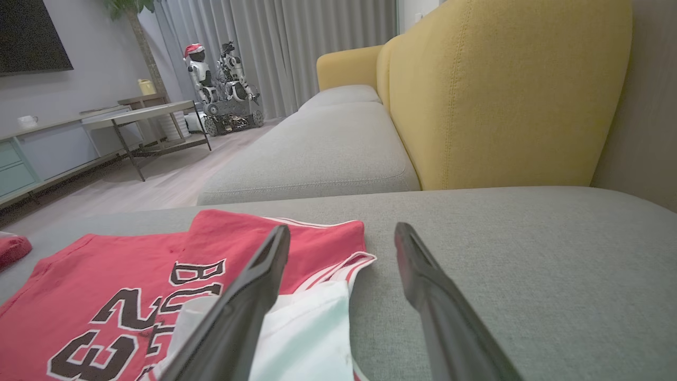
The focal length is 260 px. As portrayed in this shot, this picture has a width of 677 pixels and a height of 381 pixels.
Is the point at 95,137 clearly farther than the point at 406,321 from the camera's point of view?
Yes

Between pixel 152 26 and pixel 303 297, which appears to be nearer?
pixel 303 297

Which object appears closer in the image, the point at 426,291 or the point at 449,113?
the point at 426,291

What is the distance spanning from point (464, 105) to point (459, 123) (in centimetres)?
3.2

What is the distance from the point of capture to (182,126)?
3160mm

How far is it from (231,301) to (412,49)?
0.807 meters

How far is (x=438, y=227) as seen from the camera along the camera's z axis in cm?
30.5

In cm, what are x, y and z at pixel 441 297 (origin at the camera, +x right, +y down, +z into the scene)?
(2.9, 2.4, 7.3)

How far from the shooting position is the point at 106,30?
251.2 centimetres

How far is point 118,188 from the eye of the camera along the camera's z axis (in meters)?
1.848

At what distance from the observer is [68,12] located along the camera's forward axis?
2.135m

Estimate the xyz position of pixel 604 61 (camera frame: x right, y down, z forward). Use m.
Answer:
(0.416, -0.235, 0.380)

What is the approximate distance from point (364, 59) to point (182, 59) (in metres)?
2.638

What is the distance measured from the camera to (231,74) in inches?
123.45

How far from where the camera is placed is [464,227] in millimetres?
301

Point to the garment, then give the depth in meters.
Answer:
(122, 275), 0.292 meters

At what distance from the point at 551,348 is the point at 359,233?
0.176 meters

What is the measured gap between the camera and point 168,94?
3323mm
